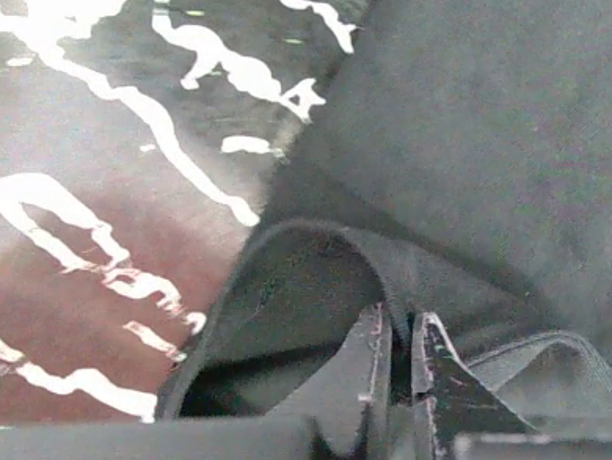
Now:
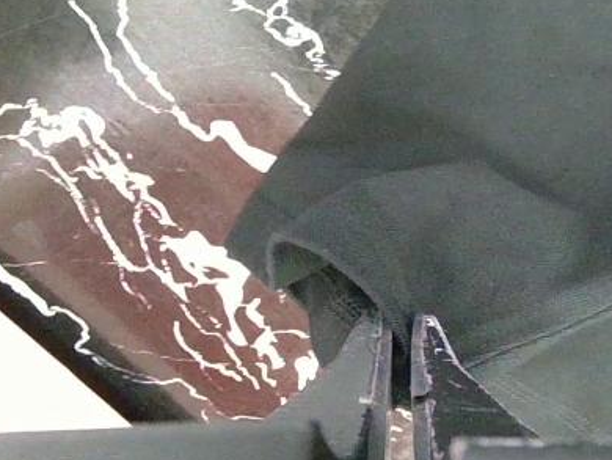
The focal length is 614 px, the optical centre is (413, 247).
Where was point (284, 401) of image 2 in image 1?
moved
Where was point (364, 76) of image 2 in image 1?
[227, 315]
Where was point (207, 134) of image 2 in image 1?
[68, 384]
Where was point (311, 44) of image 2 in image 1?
[163, 292]
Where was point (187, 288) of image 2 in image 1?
out of view
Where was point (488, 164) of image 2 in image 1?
hidden
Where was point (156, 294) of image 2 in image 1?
out of view
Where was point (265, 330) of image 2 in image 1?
out of view
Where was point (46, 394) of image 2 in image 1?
out of view
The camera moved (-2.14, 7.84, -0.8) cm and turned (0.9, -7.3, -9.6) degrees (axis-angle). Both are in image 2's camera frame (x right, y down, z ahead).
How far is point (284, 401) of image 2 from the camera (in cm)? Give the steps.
Match in image 1: it moved, so can't triangulate
Estimated depth: about 8.9 cm
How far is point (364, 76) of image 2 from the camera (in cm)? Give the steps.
Match in image 1: (227, 315)
Lens distortion: small
Corrected for the turn = (227, 315) rotated by (-0.9, 7.3, 9.6) degrees = (300, 298)
Shift in y = 298 - 76 = 222 px
Pixels from centre = 298 - 247 = 51 px
Depth = (focal length * move down - pixels from centre * move ahead) / shift = (614 * 7.84 - 51 * (-0.8)) / 222 = (4813.76 - (-40.8)) / 222 = 4854.56 / 222 = 21.9 cm
